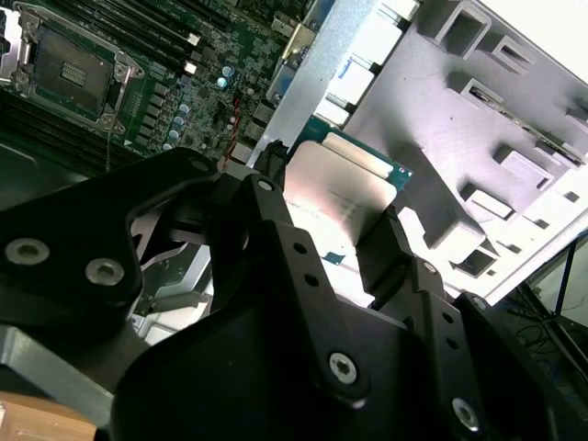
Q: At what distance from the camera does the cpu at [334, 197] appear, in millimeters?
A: 143mm.
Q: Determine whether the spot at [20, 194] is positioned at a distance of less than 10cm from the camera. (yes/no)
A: No.
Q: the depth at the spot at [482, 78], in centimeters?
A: 31.0cm.
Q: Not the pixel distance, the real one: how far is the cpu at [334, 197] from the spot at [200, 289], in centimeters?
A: 14.3cm.
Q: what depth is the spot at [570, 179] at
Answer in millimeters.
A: 369mm.
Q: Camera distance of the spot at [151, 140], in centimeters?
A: 32.7cm.
